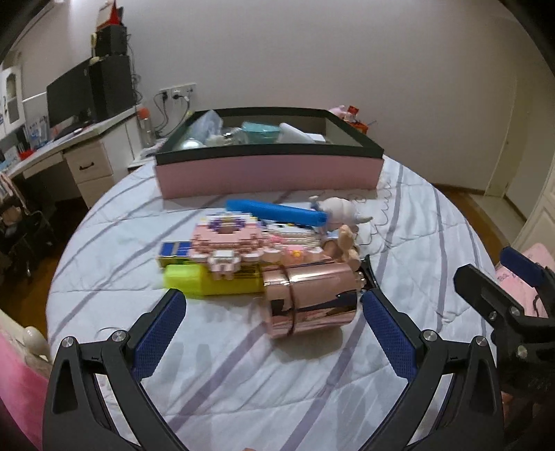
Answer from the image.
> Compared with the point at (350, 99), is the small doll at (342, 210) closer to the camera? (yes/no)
Yes
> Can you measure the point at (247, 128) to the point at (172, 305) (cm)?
Roughly 30.2 centimetres in a straight line.
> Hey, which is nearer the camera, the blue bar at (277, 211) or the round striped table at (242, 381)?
It's the round striped table.
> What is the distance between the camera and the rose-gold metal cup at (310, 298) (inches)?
It's about 4.2 inches away.
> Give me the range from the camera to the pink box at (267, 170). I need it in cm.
Roughly 23.3 centimetres from the viewpoint.
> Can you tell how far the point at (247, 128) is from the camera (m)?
It's 0.318 metres away.
